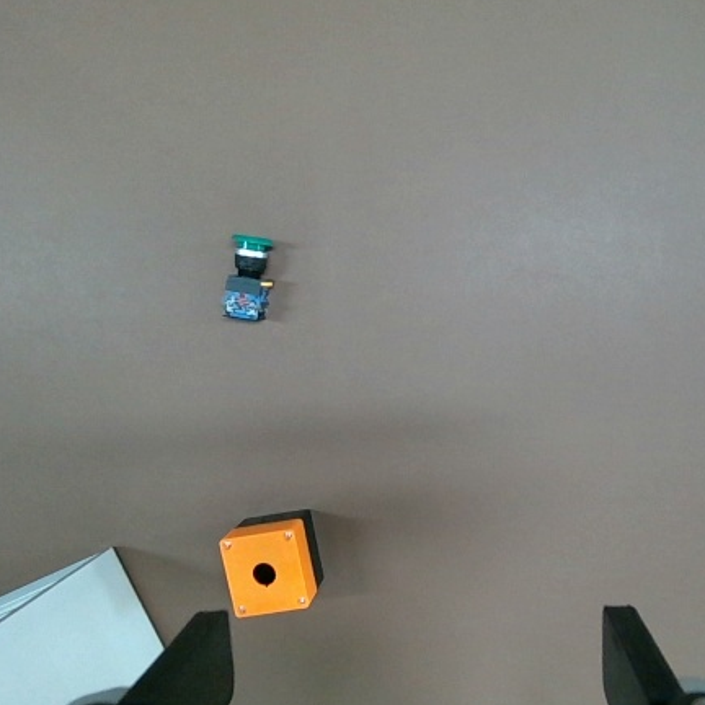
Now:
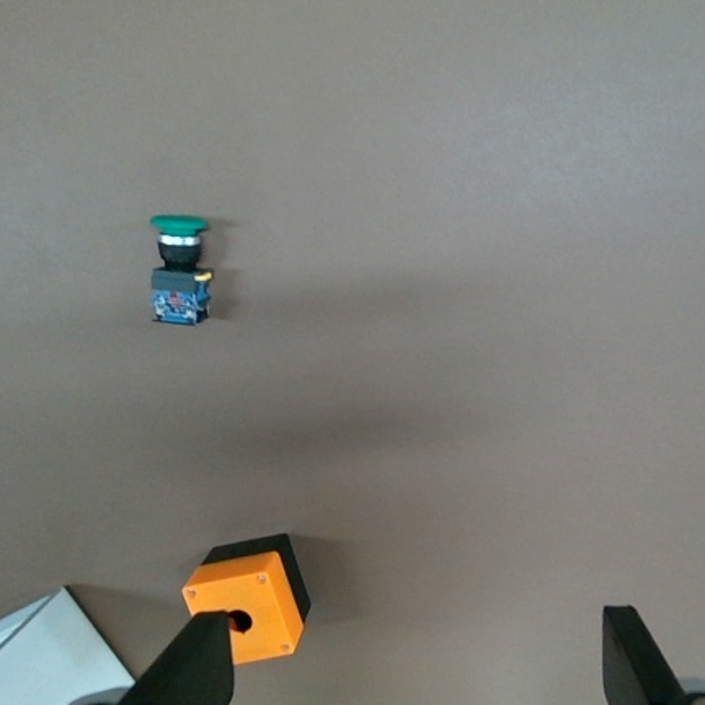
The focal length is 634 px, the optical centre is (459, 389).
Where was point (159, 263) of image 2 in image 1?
[233, 271]
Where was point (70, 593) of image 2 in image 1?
[117, 553]
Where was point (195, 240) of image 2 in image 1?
[263, 255]
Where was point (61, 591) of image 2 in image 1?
[109, 550]
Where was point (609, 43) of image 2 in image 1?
[593, 125]
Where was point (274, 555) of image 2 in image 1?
[299, 521]
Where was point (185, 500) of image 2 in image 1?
[226, 474]
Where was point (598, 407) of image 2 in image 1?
[579, 411]
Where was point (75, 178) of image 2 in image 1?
[176, 204]
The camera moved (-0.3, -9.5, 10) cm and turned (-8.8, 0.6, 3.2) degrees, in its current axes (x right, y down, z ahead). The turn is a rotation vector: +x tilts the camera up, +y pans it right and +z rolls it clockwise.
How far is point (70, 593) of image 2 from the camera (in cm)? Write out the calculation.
In image 1: (117, 553)
Lens distortion: small
With the camera's turn undone = (117, 553) rotated by (8.8, -0.6, -3.2) degrees = (125, 471)
Disparity in y = 471 - 593 = -122 px
Pixels from centre = 471 - 389 = 82 px
Depth = (focal length * move down - pixels from centre * move ahead) / disparity = (634 * (-9.5) - 82 * 10) / (-122) = (-6023 - 820) / (-122) = -6843 / (-122) = 56.1 cm
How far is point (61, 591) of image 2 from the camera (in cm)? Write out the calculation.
In image 1: (109, 550)
Lens distortion: small
With the camera's turn undone = (109, 550) rotated by (8.8, -0.6, -3.2) degrees = (117, 469)
Disparity in y = 469 - 591 = -122 px
Pixels from centre = 469 - 389 = 80 px
Depth = (focal length * move down - pixels from centre * move ahead) / disparity = (634 * (-9.5) - 80 * 10) / (-122) = (-6023 - 800) / (-122) = -6823 / (-122) = 55.9 cm
